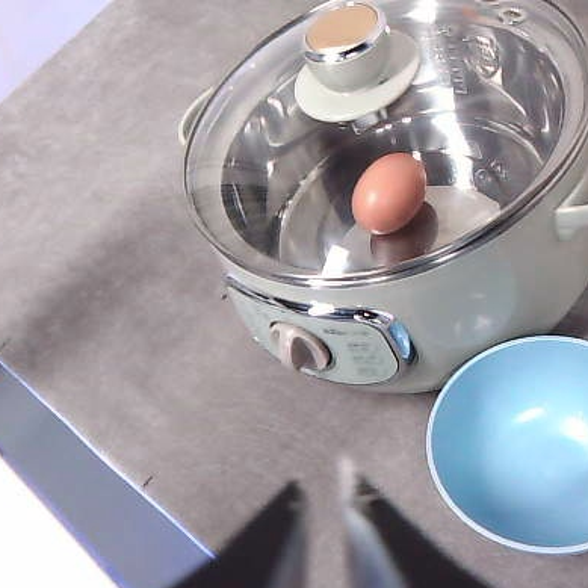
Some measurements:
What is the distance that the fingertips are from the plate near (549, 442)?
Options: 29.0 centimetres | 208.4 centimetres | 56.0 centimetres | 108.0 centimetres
29.0 centimetres
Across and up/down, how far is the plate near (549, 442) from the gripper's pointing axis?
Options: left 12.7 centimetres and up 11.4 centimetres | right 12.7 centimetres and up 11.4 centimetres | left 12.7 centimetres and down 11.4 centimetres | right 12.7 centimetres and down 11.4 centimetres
right 12.7 centimetres and down 11.4 centimetres
